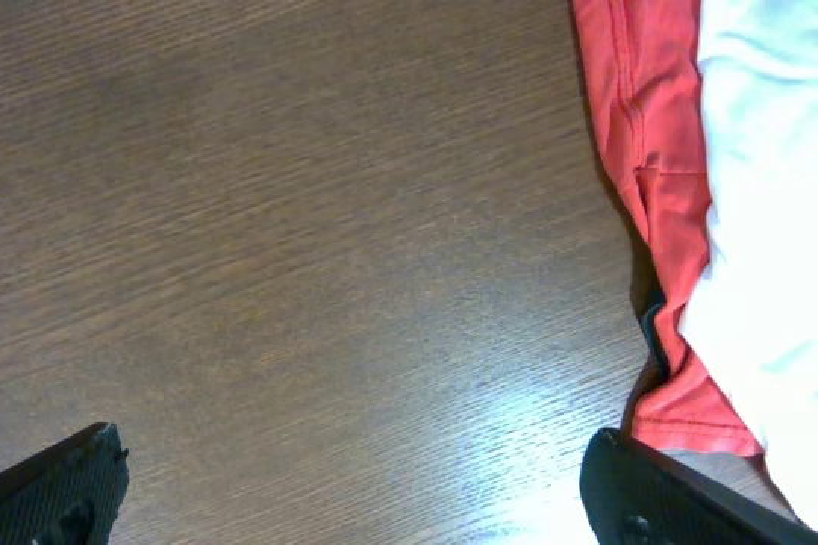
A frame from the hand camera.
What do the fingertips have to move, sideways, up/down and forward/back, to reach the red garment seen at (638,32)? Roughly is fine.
About 5 inches to the right, 3 inches up and 7 inches forward.

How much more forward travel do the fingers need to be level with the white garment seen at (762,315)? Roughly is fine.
Something like 5 inches.

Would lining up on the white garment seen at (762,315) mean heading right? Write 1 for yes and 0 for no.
1

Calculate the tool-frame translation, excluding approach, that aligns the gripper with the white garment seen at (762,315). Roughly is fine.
To center the white garment seen at (762,315) on the tool axis, the gripper moves 8 inches to the right and 2 inches down.

